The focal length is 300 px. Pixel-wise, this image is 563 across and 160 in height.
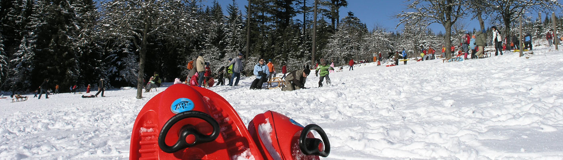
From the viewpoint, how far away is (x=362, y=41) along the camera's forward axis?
145 feet

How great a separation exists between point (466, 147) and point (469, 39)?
57.6 ft

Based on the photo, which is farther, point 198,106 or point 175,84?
point 175,84

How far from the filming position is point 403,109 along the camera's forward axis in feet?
18.6

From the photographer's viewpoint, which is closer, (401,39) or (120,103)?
(120,103)

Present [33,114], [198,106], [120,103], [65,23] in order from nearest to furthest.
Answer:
1. [198,106]
2. [33,114]
3. [120,103]
4. [65,23]

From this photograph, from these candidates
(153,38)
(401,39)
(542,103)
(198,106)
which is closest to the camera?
(198,106)

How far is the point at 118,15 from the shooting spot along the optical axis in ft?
36.5

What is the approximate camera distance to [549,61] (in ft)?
34.1

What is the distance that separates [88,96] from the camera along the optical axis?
47.3ft

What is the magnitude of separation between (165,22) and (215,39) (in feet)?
98.4

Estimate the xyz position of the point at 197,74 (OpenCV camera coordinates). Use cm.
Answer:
(-389, -24, 1362)

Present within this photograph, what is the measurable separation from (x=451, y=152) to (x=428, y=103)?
290 centimetres

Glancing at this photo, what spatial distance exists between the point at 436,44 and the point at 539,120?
253ft

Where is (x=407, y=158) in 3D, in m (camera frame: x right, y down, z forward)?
(1.35, 0.84, 3.15)

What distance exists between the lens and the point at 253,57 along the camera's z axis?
1389 inches

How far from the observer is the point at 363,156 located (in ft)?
10.7

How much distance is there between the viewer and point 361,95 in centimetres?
744

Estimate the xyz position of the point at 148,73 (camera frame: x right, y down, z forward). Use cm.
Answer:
(-1438, -65, 3197)

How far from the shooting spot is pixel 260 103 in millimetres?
7758

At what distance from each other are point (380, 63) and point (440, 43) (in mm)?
61065

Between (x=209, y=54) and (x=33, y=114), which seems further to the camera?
(x=209, y=54)

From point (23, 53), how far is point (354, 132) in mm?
29902
